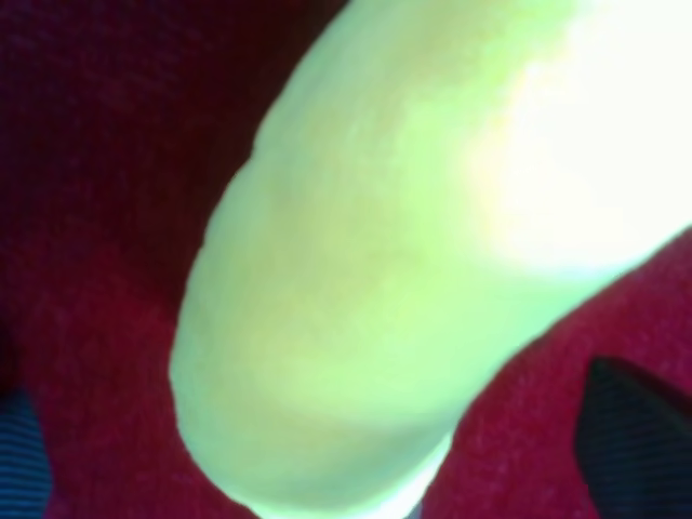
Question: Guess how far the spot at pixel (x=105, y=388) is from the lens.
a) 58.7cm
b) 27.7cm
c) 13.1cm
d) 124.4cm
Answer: c

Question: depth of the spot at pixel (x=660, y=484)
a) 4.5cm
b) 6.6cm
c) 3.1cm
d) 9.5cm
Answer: d

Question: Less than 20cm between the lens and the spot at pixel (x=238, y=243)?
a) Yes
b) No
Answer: a

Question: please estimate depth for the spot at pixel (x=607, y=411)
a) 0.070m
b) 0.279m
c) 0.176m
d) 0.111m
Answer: d

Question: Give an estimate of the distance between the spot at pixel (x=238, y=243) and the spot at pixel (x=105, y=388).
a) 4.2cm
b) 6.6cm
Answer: b

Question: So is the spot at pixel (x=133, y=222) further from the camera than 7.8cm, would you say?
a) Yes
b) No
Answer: a

